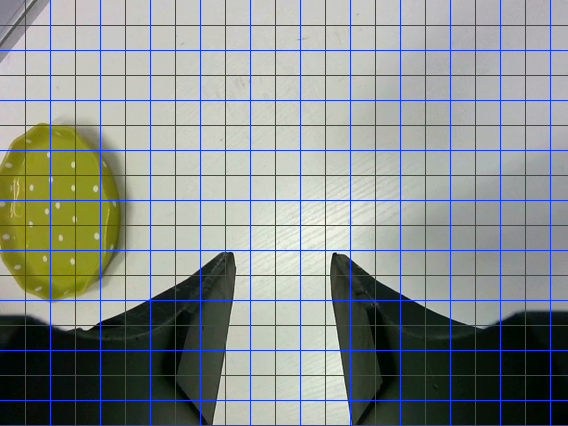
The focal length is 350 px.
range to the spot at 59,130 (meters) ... 0.37
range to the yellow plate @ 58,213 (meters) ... 0.39
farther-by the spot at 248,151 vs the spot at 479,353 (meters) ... 0.26
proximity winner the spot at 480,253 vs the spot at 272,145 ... spot at 480,253
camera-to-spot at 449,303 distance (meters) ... 0.24
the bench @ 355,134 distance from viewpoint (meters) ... 0.27
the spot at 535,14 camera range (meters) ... 0.22
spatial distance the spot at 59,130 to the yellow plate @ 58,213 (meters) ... 0.09
